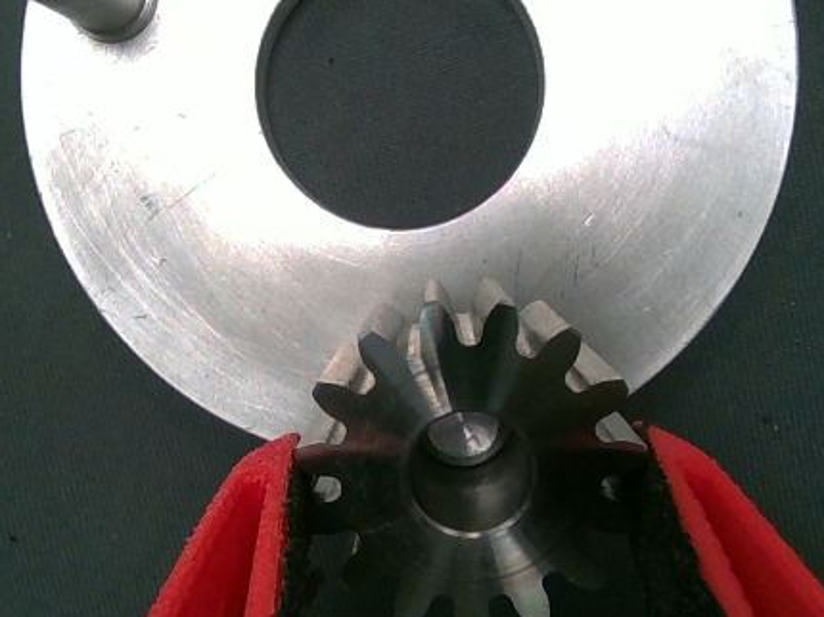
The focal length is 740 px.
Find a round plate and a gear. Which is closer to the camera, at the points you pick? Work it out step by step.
Round plate: pixel (629, 219), depth ≈ 12.6 cm
Gear: pixel (480, 449), depth ≈ 9.3 cm
Compare the depths: 9.3 < 12.6
Closer: gear
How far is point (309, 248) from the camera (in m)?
0.129
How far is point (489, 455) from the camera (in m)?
0.093
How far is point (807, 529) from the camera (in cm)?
13.6
